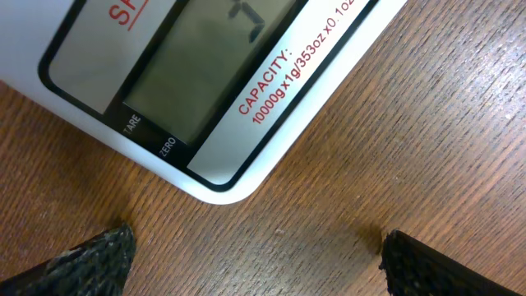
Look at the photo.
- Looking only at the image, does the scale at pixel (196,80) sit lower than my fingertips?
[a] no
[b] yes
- a
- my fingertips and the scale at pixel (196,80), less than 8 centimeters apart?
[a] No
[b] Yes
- b
